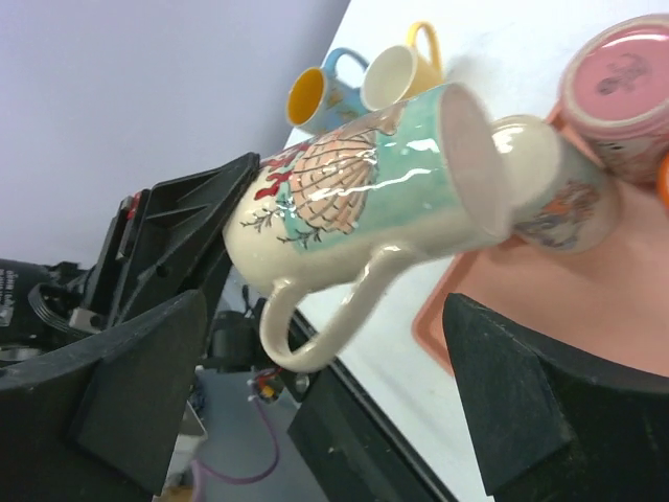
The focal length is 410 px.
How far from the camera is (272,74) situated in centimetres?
75.6

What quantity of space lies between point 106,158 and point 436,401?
0.622 meters

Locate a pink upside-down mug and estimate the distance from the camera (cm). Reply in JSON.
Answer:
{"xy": [617, 89], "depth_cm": 27.5}

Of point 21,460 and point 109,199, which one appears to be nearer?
point 21,460

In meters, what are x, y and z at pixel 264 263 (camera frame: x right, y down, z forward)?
(-0.036, 0.007, 0.220)

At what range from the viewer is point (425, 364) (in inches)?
19.27

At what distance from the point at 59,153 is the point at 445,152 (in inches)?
26.48

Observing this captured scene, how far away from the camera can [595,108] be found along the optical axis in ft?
0.924

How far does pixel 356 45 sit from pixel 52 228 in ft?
1.939

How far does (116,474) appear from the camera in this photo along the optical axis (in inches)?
3.41

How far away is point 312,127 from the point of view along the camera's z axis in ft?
1.852

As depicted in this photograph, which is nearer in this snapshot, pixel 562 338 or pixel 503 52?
pixel 562 338

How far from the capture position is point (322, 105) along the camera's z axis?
54.0 cm

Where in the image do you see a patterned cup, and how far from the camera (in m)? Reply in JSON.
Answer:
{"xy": [553, 188], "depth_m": 0.278}

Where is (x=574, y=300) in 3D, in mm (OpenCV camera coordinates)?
(224, 47, 378)

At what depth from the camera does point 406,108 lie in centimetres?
17.9

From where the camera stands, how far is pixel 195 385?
0.836m

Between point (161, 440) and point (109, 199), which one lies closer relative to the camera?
point (161, 440)

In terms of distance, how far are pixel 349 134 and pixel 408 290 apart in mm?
360
